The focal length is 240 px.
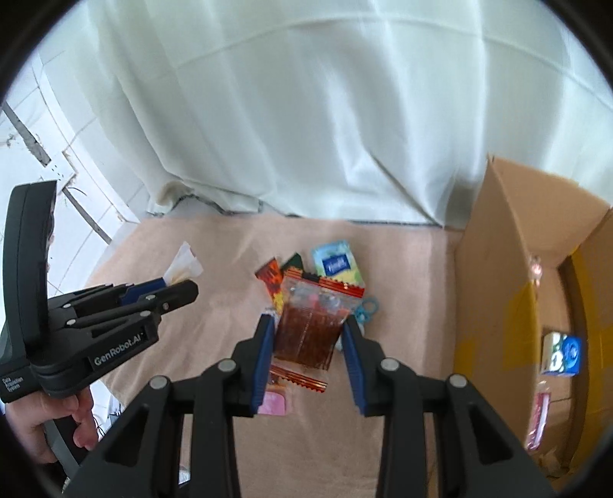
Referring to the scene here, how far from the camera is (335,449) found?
0.180 metres

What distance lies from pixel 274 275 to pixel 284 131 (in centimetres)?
18.1

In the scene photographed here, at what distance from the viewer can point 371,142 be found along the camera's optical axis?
0.813ft

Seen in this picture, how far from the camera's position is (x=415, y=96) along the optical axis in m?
0.173

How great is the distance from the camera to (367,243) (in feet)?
1.037

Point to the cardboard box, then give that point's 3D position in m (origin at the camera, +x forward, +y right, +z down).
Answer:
[494, 290], at (0.143, 0.149, 0.024)

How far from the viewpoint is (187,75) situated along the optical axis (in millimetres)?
189

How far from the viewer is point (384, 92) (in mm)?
180

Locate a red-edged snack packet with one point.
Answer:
(311,329)

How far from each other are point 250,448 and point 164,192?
19.02 inches

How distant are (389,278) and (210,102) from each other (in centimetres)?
31.6

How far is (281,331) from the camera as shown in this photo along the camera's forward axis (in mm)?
116

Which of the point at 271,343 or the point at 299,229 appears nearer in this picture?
the point at 271,343

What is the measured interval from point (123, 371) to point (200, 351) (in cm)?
17.2

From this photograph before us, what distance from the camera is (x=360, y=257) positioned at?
1.005ft

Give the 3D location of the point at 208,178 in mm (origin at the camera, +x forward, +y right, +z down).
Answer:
(337, -159, -132)

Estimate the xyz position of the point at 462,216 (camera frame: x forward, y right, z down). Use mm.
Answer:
(285, 225, -65)

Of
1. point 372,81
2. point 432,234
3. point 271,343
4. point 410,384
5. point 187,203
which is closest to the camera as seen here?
point 410,384

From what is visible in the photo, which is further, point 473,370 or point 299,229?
point 299,229
